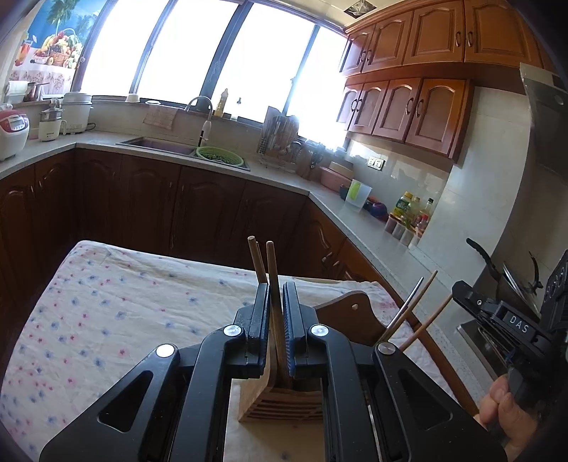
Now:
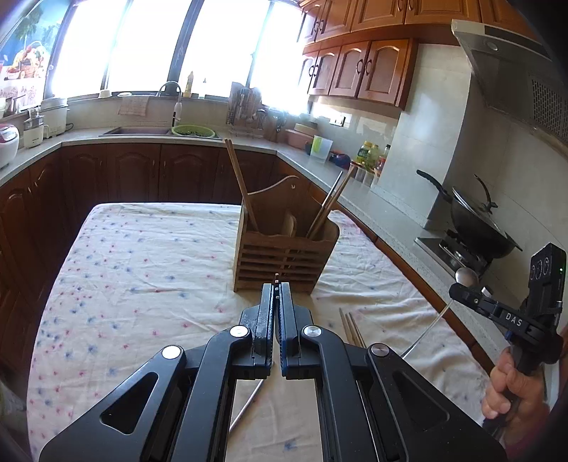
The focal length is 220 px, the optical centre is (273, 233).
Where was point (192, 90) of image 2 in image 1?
[225, 109]
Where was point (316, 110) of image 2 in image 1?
[353, 148]
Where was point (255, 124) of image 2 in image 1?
[288, 157]
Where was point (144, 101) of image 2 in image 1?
[172, 114]
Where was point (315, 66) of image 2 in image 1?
[358, 101]
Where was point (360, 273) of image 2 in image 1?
hidden
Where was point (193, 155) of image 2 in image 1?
[215, 183]
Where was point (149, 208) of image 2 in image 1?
[142, 263]
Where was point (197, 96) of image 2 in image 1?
[230, 117]
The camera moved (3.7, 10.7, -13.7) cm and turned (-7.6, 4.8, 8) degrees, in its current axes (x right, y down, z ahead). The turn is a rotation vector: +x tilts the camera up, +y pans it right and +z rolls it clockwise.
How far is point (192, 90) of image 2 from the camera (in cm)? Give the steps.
Same point in image 1: (225, 109)
Lens distortion: too large to triangulate
Depth: about 140.0 cm
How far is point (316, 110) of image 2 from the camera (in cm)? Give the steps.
Same point in image 1: (353, 148)
Lens distortion: too large to triangulate
Depth: about 186.5 cm
